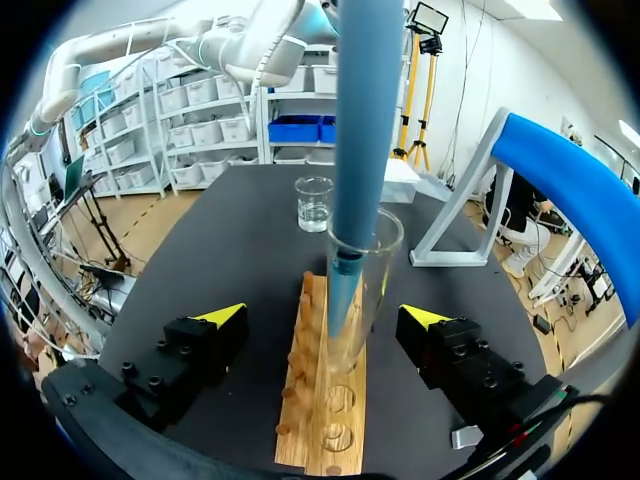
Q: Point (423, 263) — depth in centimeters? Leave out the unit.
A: 31.4
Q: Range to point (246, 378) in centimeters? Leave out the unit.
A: 17.9
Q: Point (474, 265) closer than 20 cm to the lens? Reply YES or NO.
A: NO
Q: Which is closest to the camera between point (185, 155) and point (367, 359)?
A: point (367, 359)
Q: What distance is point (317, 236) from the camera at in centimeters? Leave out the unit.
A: 37.0
